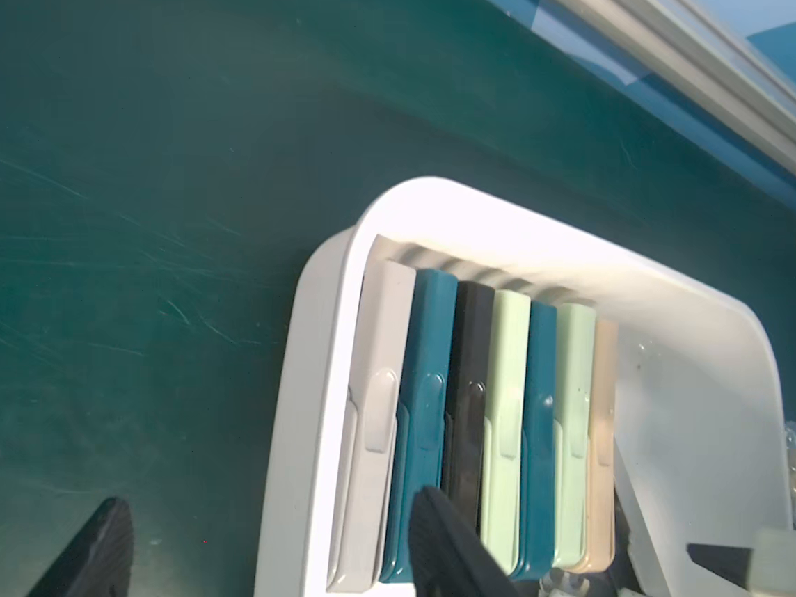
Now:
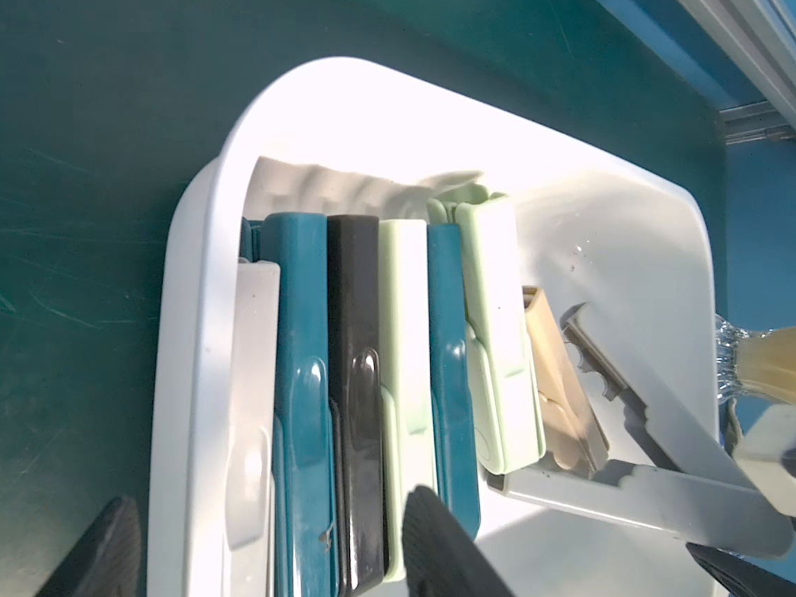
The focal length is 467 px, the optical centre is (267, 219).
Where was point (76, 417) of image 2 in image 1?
[218, 407]
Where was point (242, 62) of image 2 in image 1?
[347, 163]
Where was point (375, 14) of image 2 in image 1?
[450, 130]
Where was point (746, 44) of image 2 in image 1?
out of view
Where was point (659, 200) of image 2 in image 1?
[711, 300]
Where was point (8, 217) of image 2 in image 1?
[191, 260]
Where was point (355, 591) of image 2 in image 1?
hidden
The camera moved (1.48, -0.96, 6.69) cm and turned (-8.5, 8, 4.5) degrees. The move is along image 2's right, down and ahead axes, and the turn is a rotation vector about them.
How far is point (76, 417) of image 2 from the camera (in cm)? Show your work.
Same point in image 1: (218, 407)
Lens distortion: small, but non-square pixels can throw off triangulation
Estimated depth ≈ 15.4 cm
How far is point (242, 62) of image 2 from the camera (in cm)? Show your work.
Same point in image 1: (347, 163)
Lens distortion: small, but non-square pixels can throw off triangulation
Estimated depth ≈ 19.2 cm
